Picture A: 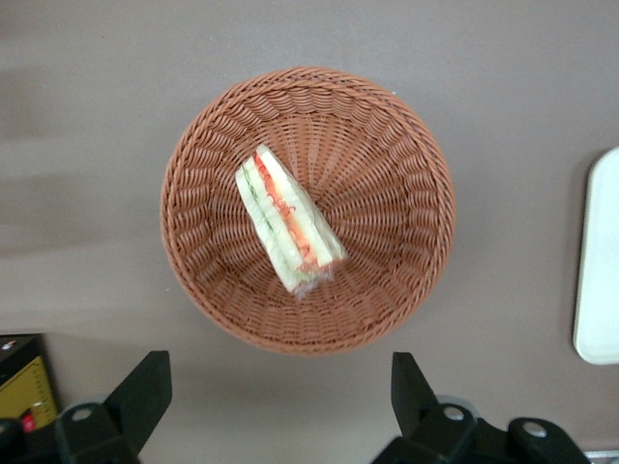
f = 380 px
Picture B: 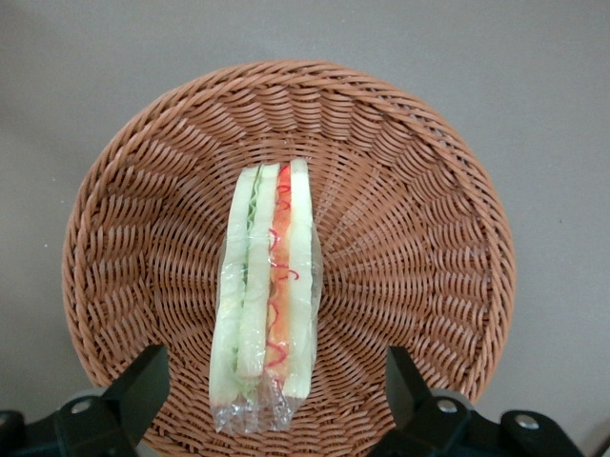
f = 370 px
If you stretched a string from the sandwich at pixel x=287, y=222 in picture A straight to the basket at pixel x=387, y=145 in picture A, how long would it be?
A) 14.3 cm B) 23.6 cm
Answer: A
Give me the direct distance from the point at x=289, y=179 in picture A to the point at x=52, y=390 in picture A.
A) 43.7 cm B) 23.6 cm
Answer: A
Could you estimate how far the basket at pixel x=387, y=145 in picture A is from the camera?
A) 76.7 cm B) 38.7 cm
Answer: B
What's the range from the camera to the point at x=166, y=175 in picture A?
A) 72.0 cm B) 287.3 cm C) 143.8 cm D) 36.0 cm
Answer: D
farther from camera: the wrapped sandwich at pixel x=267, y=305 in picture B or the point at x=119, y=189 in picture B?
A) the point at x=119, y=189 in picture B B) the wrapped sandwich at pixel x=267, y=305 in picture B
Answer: A
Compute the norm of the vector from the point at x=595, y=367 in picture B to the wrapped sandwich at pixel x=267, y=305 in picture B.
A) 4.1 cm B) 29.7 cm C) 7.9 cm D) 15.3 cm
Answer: B
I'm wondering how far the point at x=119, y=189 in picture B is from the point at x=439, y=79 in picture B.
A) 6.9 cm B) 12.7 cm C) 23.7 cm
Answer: C
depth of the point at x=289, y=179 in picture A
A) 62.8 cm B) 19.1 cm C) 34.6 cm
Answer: C
